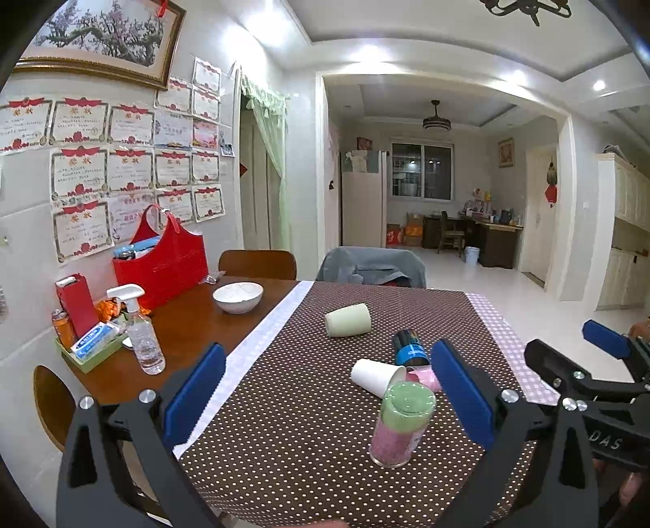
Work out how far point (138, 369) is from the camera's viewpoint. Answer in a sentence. Along the camera's viewing axis, point (138, 369) is 447 mm out.
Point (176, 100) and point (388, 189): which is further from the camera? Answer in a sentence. In this photo, of point (176, 100) and point (388, 189), the more distant one is point (388, 189).
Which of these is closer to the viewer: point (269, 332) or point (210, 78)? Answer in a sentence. Comparing point (269, 332) with point (210, 78), the nearer to the camera is point (269, 332).
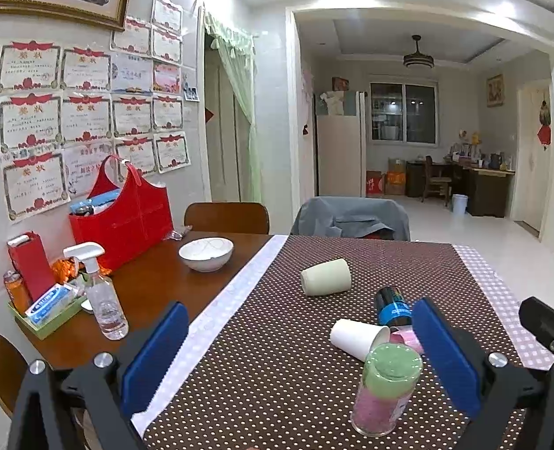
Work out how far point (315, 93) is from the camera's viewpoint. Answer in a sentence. Along the camera's viewing axis, point (315, 93) is 3752 mm out.
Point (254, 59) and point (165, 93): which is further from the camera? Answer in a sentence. In this photo, of point (254, 59) and point (165, 93), the more distant one is point (254, 59).
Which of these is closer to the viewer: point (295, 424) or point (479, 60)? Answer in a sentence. Comparing point (295, 424) with point (479, 60), the nearer to the camera is point (295, 424).
